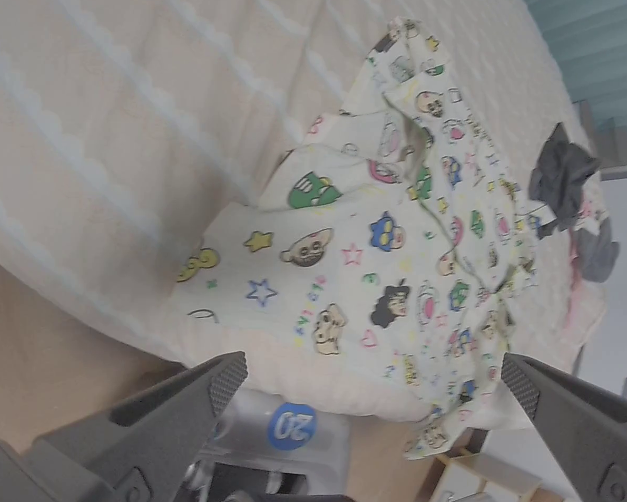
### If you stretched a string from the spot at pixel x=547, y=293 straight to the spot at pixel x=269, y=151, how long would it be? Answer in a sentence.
The direct distance between the spot at pixel x=547, y=293 and the spot at pixel x=269, y=151 works out to 0.79 m.

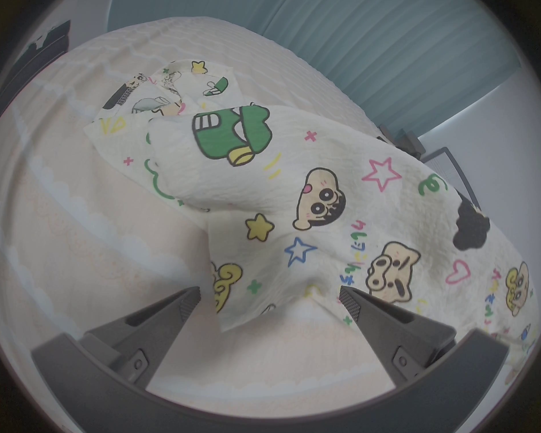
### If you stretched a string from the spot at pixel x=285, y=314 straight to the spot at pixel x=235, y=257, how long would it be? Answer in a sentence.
The direct distance between the spot at pixel x=285, y=314 and the spot at pixel x=235, y=257 works out to 0.06 m.

